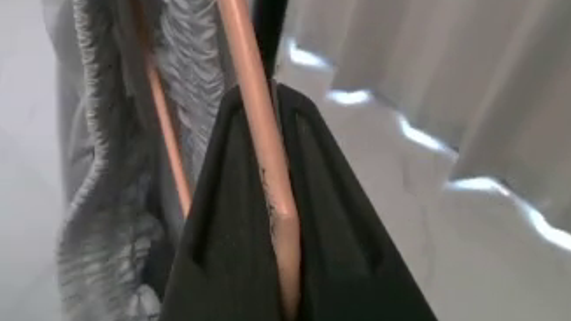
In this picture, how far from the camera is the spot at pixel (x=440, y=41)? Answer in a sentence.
It's 138 centimetres away.
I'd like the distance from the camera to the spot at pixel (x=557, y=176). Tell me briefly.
About 136 centimetres.
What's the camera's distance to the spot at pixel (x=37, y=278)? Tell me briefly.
Roughly 116 centimetres from the viewpoint.
